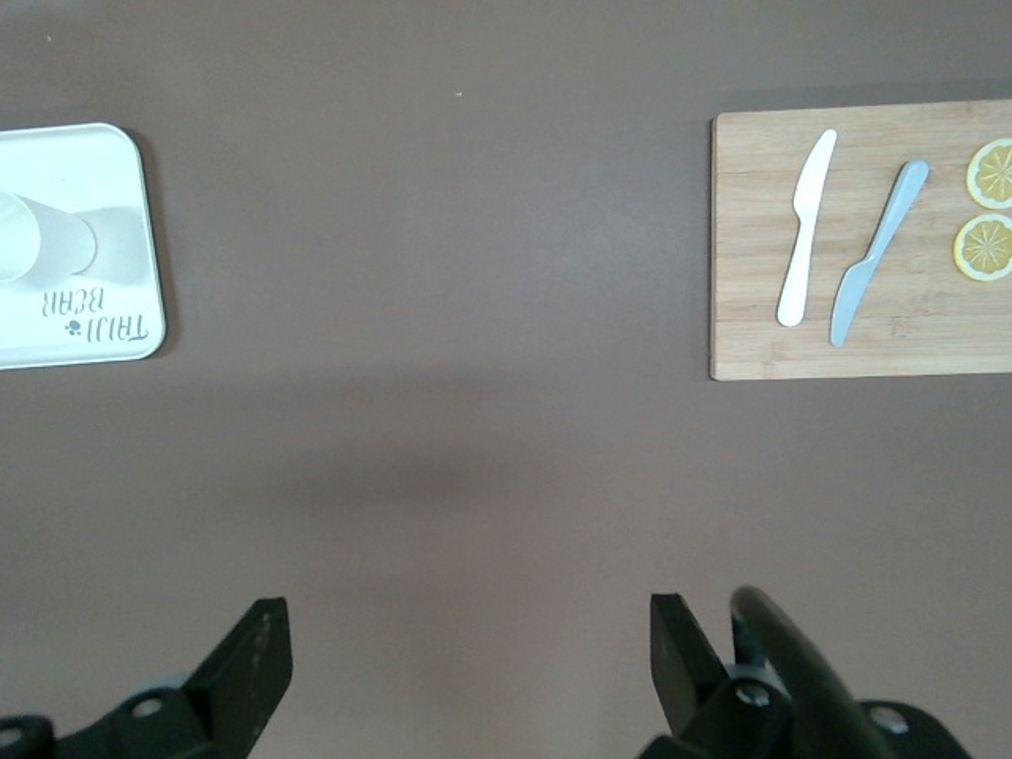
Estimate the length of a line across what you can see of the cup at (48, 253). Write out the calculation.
True span ≈ 6.5 cm
Edges: (48, 206), (48, 280)
Span in pixels = 280 - 206 = 74 px
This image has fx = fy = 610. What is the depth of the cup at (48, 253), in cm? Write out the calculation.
Depth = focal length × true span / span in pixels = 610 × 6.5 / 74 = 53.6 cm
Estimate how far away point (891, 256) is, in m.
0.54
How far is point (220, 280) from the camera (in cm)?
58.6
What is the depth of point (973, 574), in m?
0.59
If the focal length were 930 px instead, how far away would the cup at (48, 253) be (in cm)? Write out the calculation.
Depth = focal length × true span / span in pixels = 930 × 6.5 / 74 = 81.7 cm
